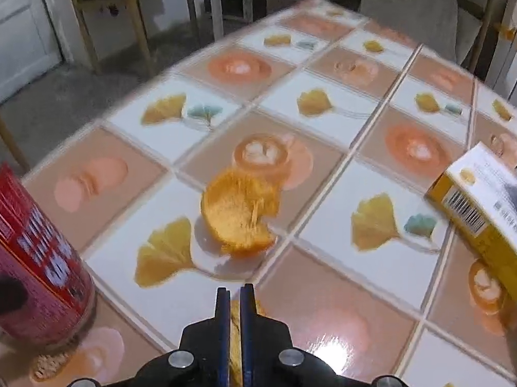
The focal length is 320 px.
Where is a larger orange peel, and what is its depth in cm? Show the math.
Location: (240, 215)
Endpoints: (233, 256), (244, 170)
Size in pixels = sqrt((244 - 233)^2 + (256 - 170)^2) = 87 px
True size ≈ 5.4 cm
Distance = focal length * true size / size in pixels = 320 * 5.4 / 87 = 19.9 cm
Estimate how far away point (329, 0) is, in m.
0.903
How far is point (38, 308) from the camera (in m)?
0.125
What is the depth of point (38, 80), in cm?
135.0
